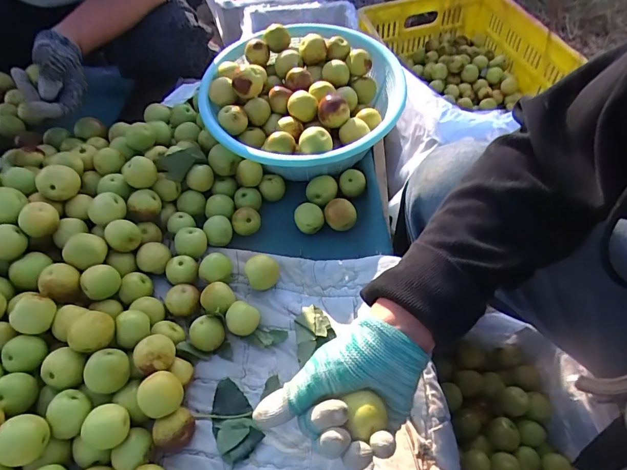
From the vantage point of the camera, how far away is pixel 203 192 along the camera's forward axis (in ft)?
1.730

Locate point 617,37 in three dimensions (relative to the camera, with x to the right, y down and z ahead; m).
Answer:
(1.010, -0.656, 1.366)

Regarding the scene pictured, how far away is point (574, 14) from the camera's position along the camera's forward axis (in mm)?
1421

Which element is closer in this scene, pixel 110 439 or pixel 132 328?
pixel 110 439

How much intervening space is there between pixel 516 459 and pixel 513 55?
905 millimetres

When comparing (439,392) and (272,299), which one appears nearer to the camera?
(439,392)

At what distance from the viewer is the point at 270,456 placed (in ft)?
1.194

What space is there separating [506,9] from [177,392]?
109.3 cm

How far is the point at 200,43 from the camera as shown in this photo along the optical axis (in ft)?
2.211

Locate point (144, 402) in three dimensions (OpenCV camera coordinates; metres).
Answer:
(-0.144, 0.143, 0.349)

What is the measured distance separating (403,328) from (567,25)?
1556mm

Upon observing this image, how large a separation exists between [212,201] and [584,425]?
531mm

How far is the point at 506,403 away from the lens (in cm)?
55.0

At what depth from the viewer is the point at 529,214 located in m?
0.306

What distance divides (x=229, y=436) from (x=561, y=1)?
1.746 meters

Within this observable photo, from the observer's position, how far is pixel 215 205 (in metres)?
0.512

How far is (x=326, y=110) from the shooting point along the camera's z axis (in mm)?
507

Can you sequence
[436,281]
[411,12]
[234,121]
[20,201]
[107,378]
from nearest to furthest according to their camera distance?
[436,281] → [107,378] → [20,201] → [234,121] → [411,12]

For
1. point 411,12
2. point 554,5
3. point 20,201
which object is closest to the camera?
point 20,201

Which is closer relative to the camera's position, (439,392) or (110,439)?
(110,439)

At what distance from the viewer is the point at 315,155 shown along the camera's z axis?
474mm

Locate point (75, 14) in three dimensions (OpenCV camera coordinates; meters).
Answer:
(-0.486, -0.452, 0.841)

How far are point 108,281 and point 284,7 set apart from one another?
1006mm
